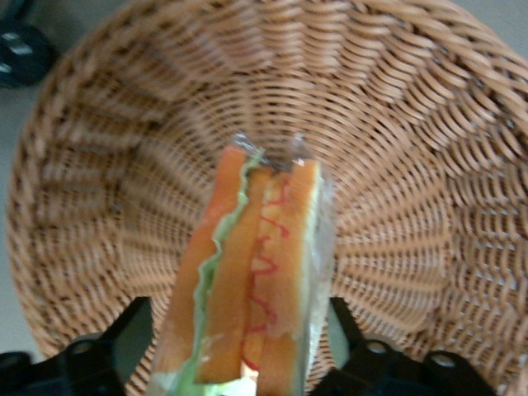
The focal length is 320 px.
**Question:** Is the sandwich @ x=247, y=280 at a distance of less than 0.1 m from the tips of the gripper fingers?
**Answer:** Yes.

